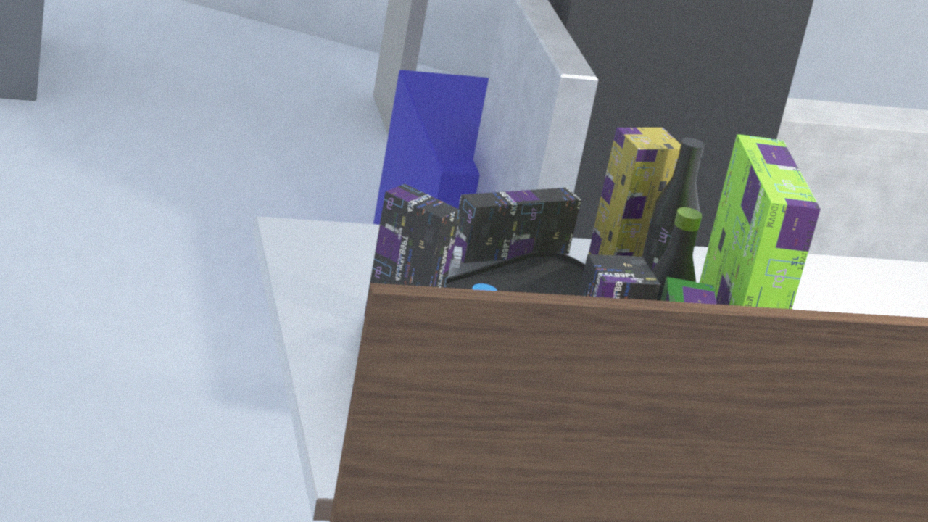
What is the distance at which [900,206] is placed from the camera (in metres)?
4.545

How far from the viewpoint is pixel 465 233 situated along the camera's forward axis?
2643 millimetres

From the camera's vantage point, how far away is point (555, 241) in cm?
271.4

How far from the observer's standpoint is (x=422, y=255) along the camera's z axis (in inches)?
94.20

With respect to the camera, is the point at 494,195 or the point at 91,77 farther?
the point at 91,77

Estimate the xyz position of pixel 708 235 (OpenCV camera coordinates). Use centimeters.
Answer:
(51.9, -5.5, 416.7)

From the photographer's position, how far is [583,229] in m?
4.101

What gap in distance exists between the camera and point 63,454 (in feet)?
11.790

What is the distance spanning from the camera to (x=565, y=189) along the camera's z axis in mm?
2719

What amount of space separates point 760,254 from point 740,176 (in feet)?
0.464

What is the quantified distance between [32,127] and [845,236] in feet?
6.492

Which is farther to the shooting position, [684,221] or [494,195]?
[494,195]

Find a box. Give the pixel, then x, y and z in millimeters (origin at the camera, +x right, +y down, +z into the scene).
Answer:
[632, 189], at (225, -95, 2622)

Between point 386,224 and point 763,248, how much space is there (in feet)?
1.508

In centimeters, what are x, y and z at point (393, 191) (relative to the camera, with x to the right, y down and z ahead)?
(-8.6, -8.6, 240.3)

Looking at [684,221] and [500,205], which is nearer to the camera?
[684,221]

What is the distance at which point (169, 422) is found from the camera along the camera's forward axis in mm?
3751

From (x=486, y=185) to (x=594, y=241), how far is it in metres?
1.282
